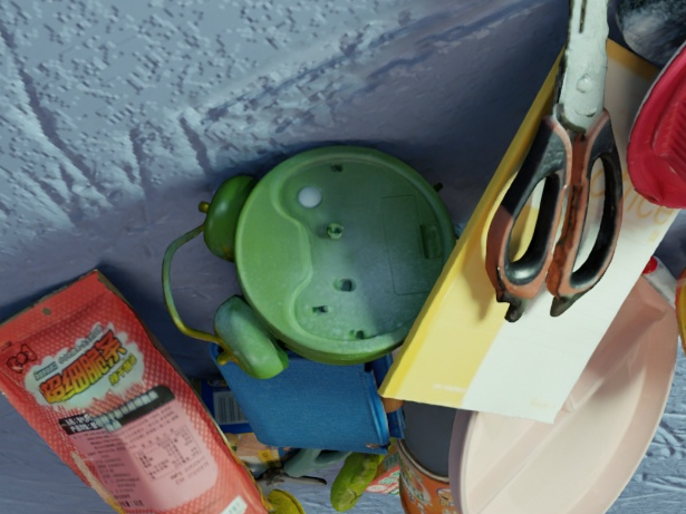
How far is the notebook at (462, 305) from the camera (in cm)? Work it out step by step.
Edge pixels: (654, 70), (466, 410)
True size ≈ 20.6 cm
Size in the image = √((654 − 466)² + (410 − 70)²) = 389 px
Focal length ≈ 1020 px
Depth = focal length × true size ÷ size in the image = 1020 × 20.6 ÷ 389 = 54.0 cm
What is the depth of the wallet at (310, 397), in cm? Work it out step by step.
Edge pixels: (219, 366), (387, 371)
True size ≈ 10.5 cm
Size in the image = √((387 − 219)² + (371 − 366)²) = 168 px
Depth = focal length × true size ÷ size in the image = 1020 × 10.5 ÷ 168 = 63.8 cm
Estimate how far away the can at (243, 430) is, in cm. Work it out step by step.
Edge pixels: (191, 378), (278, 465)
True size ≈ 9.7 cm
Size in the image = √((278 − 191)² + (465 − 378)²) = 123 px
Depth = focal length × true size ÷ size in the image = 1020 × 9.7 ÷ 123 = 80.4 cm
